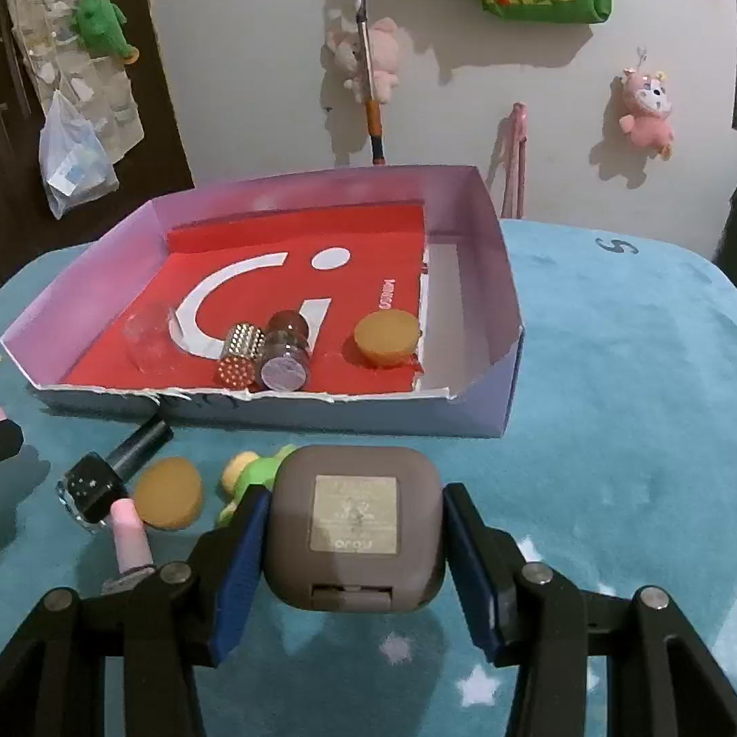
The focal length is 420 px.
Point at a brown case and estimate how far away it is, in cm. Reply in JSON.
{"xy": [354, 532], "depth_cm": 10.4}
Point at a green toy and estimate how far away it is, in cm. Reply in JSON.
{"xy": [245, 470], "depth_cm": 16.0}
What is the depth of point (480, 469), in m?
0.186
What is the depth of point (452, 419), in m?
0.183
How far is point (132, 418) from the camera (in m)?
0.235
